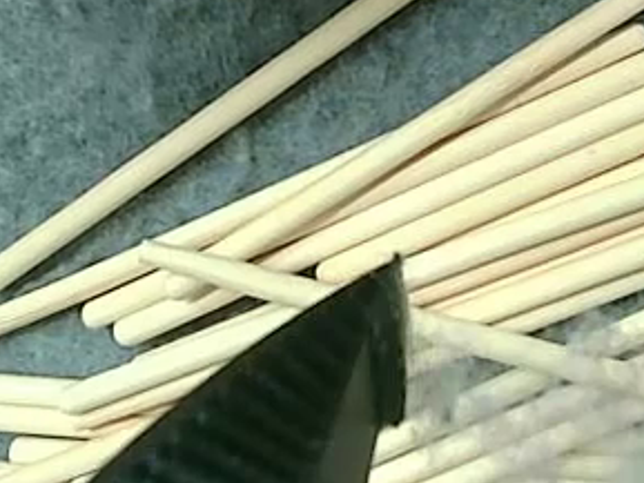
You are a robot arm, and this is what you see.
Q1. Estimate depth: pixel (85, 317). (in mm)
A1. 199

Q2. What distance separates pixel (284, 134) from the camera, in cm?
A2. 19

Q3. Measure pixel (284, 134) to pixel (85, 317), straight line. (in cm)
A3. 5

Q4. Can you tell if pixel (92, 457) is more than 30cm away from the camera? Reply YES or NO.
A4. NO.

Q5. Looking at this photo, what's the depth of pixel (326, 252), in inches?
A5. 7

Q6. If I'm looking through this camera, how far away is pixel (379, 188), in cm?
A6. 18

